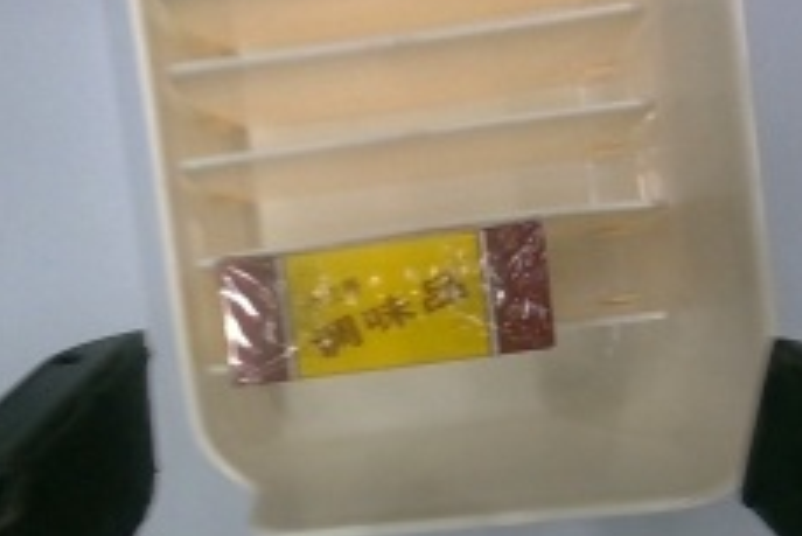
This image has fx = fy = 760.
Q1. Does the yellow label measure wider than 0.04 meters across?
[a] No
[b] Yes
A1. [a]

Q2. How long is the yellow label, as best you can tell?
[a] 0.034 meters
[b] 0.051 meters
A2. [a]

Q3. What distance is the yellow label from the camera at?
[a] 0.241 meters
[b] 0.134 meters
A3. [b]

